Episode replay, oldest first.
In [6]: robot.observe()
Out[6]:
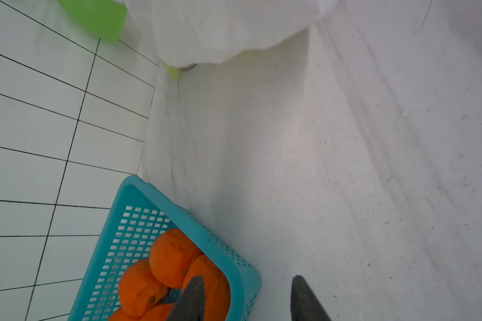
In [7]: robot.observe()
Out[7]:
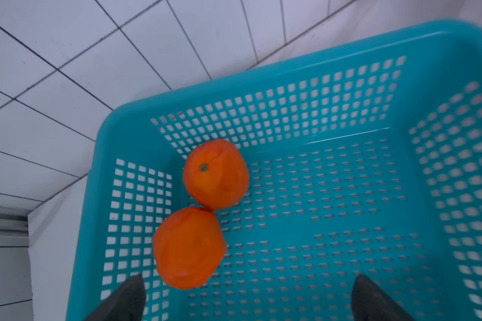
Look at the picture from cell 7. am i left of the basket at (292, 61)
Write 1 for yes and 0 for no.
1

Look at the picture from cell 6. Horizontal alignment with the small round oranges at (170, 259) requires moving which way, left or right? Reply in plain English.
Pretty sure it's left.

